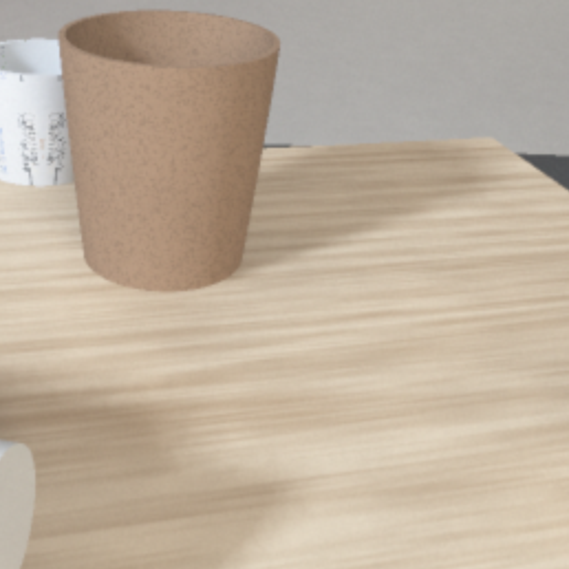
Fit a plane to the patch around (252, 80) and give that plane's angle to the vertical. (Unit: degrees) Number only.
5
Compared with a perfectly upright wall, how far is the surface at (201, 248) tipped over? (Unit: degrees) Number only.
6
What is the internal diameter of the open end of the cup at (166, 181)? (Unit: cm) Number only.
5.9
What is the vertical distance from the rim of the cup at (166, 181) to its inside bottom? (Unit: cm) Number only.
6.3
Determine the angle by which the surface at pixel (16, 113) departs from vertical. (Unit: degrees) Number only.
3
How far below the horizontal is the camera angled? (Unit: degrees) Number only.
29
